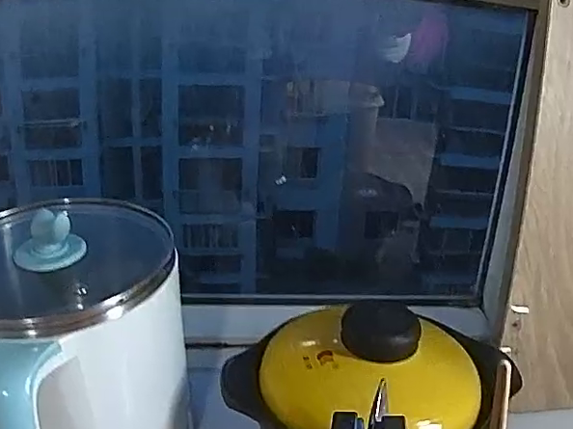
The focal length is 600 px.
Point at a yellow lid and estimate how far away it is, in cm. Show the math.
Location: (315, 374)
Endpoints: (260, 361), (479, 392)
Size in pixels = √((479 - 260)² + (392 - 361)²) = 221 px
True size ≈ 14.1 cm
Distance = focal length × true size / size in pixels = 600 × 14.1 / 221 = 38.3 cm
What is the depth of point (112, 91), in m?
0.43
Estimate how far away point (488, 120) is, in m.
0.49
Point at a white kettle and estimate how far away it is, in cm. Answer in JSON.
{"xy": [53, 301], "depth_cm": 29.4}
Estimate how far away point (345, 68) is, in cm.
45.1
